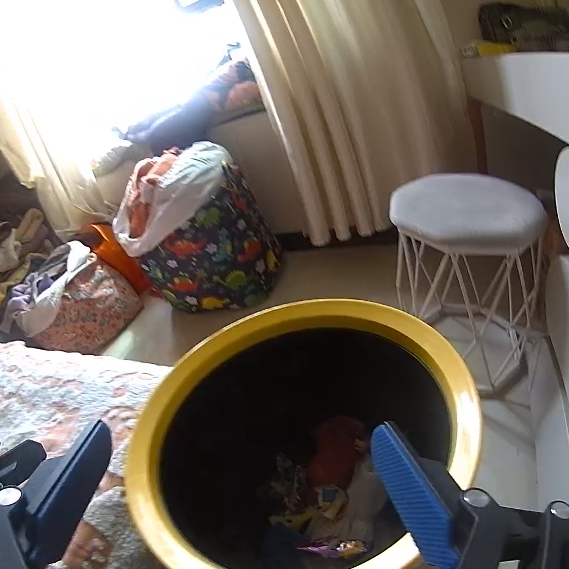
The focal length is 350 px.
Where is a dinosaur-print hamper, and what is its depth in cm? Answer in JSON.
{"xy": [224, 258], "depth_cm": 117.2}
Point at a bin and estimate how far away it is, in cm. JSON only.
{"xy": [243, 398], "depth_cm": 35.6}
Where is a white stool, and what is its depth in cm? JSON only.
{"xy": [458, 215], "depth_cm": 51.8}
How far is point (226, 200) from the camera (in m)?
1.105
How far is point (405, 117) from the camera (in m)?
0.860
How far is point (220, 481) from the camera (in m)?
0.331
